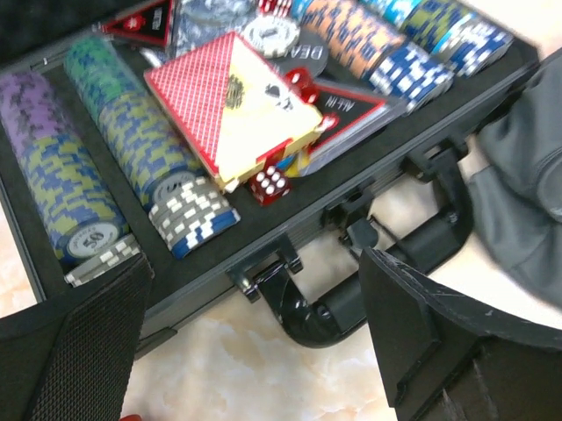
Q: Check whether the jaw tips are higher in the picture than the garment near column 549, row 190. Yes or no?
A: No
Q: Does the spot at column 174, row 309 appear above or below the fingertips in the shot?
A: Below
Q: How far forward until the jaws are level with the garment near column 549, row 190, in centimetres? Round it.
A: Roughly 7cm
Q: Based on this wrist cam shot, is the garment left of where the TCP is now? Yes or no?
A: No
